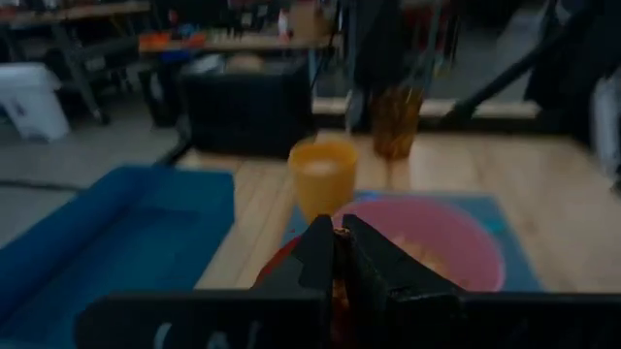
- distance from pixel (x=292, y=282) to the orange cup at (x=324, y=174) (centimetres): 27.7
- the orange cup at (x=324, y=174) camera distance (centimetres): 33.6
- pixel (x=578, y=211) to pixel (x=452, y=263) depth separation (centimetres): 10.3
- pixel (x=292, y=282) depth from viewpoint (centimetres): 6.1
